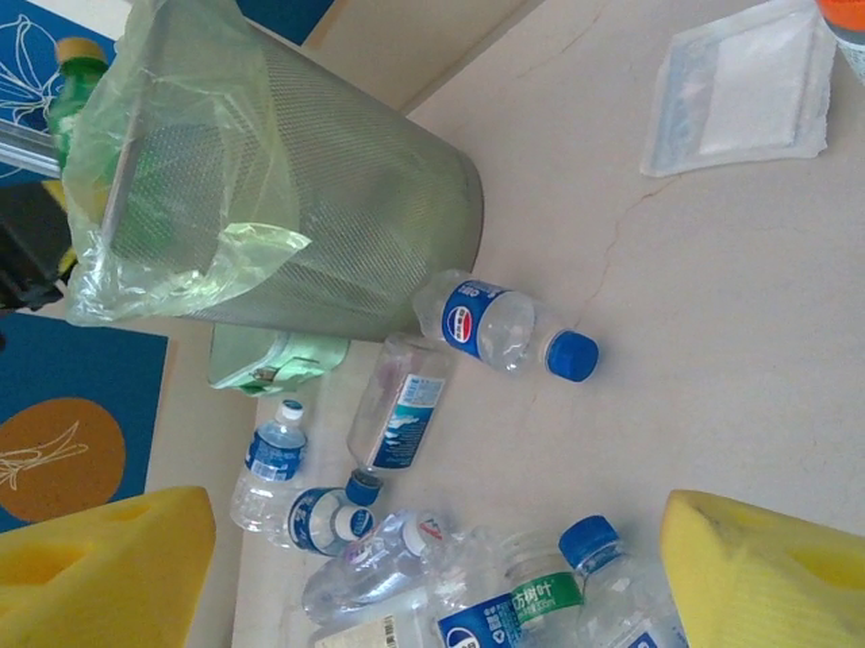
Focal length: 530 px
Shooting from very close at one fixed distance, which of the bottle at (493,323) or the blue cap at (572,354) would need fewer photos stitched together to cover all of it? the blue cap
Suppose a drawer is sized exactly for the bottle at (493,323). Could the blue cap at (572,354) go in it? yes
